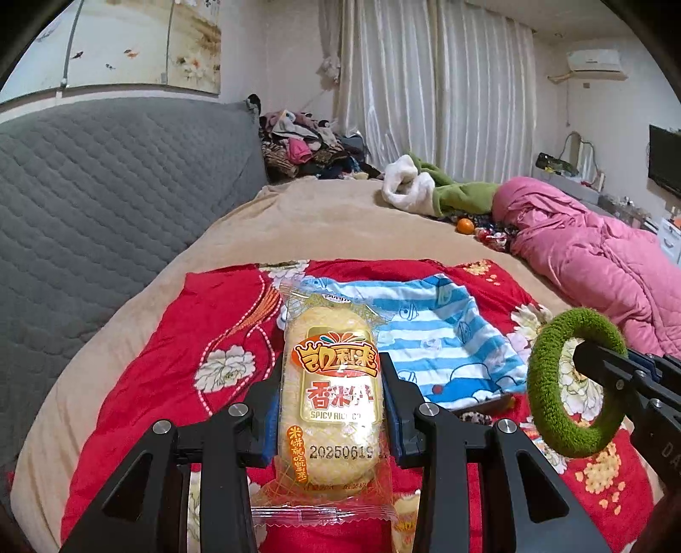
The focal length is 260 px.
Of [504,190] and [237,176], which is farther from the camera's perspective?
[237,176]

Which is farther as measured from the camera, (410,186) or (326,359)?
(410,186)

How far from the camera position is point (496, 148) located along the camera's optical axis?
2130 mm

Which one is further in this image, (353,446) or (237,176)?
(237,176)

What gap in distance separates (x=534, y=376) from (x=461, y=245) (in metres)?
0.76

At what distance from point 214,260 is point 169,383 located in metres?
0.42

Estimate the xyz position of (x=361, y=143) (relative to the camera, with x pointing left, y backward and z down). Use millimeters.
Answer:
(-225, -2147, -1364)

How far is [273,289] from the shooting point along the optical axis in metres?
0.52

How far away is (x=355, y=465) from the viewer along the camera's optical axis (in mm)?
70

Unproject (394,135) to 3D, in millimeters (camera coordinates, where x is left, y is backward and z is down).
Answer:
(-549, -2149, -1488)

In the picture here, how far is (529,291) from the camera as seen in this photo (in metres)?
0.54

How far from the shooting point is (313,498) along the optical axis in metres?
0.07

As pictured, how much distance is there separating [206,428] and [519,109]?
10.947 ft

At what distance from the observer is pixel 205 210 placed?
921 millimetres

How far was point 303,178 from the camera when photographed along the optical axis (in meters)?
1.69

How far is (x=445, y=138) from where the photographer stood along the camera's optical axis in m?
2.11

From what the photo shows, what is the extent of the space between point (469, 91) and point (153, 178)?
2785 millimetres

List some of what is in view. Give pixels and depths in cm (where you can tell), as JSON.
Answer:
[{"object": "red floral quilt", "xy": [178, 361], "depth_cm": 33.6}, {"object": "blue-striped cartoon garment", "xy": [434, 336], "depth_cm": 41.7}, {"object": "clear-wrapped yellow rice cake packet", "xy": [331, 391]}]
